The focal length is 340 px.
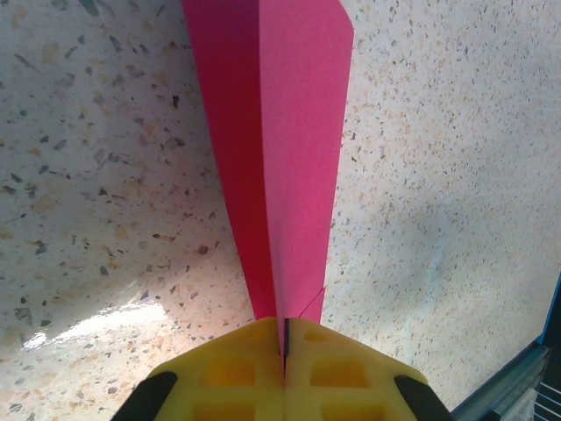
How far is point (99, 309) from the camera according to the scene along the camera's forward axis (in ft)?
0.325

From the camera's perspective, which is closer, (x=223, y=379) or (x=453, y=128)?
(x=223, y=379)

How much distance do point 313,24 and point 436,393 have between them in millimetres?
302

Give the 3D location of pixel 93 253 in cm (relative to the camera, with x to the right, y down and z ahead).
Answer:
(-5.2, 1.2, 9.5)

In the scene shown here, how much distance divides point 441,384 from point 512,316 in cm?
15.1

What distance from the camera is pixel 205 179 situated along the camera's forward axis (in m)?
0.111

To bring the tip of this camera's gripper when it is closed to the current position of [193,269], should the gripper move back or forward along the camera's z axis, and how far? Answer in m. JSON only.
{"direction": "forward", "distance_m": 0.022}

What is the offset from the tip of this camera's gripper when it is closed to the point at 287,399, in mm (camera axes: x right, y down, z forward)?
(0, -3, -38)

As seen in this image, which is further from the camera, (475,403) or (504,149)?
(475,403)

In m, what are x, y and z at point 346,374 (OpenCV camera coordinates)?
(0.014, 0.034, 0.070)

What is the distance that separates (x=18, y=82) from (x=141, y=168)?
33 mm

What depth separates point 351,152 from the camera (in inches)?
5.93

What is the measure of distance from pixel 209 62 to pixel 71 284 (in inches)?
2.81

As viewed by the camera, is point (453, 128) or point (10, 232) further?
point (453, 128)

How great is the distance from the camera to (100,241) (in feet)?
0.312

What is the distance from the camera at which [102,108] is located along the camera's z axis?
0.088 metres

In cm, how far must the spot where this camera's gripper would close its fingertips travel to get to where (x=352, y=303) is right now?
9.3

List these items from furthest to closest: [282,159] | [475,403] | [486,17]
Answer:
[475,403] > [486,17] > [282,159]

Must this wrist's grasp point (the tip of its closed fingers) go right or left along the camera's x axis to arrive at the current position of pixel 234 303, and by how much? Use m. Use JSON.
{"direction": "left", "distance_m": 0.019}

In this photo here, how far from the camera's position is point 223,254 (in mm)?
122

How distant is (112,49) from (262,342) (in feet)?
0.266

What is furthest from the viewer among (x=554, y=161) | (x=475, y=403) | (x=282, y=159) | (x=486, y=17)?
(x=475, y=403)

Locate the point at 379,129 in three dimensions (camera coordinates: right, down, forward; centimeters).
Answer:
(4.6, -3.8, 15.9)

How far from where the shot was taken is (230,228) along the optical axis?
12.0cm

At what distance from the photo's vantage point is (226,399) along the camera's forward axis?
5.6 cm

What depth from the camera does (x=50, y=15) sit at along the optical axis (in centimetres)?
7.7

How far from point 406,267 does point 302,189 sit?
11.5cm
